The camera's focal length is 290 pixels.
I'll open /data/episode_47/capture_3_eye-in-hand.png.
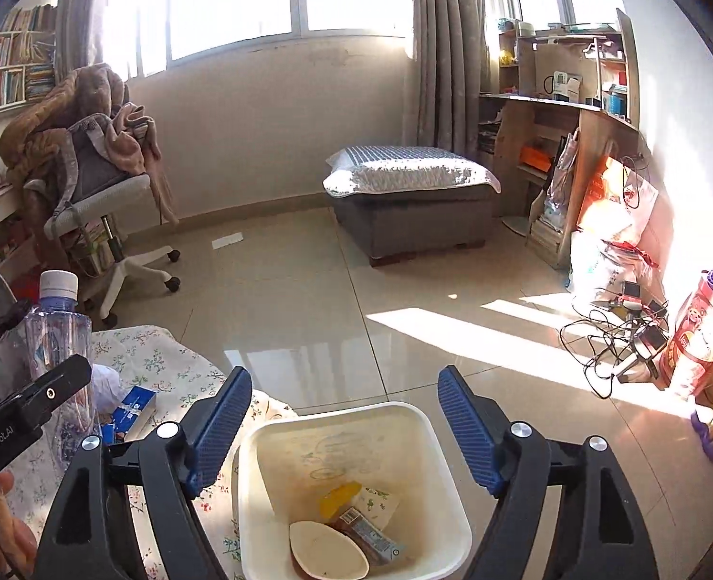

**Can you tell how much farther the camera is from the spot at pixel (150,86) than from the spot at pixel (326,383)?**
The depth gap between the spot at pixel (326,383) and the farther spot at pixel (150,86) is 40.1 cm.

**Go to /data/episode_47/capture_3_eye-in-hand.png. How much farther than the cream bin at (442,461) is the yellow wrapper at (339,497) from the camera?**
Seen from the camera, the yellow wrapper at (339,497) lies further off than the cream bin at (442,461) by about 13.4 cm.

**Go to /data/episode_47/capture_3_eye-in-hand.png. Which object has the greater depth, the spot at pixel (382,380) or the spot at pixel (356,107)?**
Comparing the spot at pixel (382,380) with the spot at pixel (356,107), the object at greater depth is the spot at pixel (356,107).

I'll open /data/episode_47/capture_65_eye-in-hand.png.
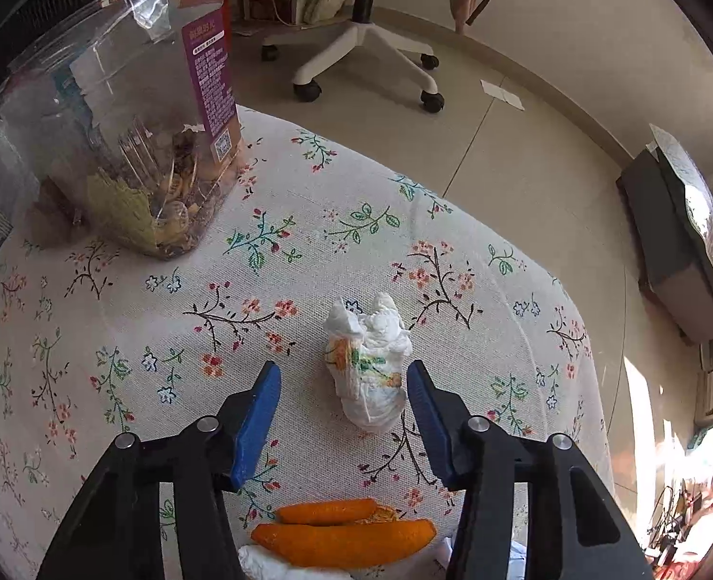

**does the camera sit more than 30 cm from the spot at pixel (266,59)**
Yes.

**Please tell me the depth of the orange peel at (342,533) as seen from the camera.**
The camera is separated from the orange peel at (342,533) by 8.9 cm.

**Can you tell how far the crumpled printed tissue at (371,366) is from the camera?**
From where the picture was taken, the crumpled printed tissue at (371,366) is about 11.2 cm away.

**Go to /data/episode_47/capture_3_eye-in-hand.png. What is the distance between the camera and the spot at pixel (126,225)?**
Looking through the camera, the spot at pixel (126,225) is about 152.1 cm away.

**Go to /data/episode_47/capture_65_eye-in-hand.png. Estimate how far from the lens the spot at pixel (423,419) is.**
The depth at the spot at pixel (423,419) is 9.4 cm.

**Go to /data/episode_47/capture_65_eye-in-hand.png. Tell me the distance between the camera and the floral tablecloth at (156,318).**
The range from the camera to the floral tablecloth at (156,318) is 12.7 cm.

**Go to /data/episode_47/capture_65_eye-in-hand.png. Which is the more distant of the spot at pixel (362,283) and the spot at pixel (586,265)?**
Seen from the camera, of the spot at pixel (362,283) and the spot at pixel (586,265) the further one is the spot at pixel (586,265).

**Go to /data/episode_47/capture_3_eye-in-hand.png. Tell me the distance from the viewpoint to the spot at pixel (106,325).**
Looking through the camera, the spot at pixel (106,325) is about 85.7 cm away.

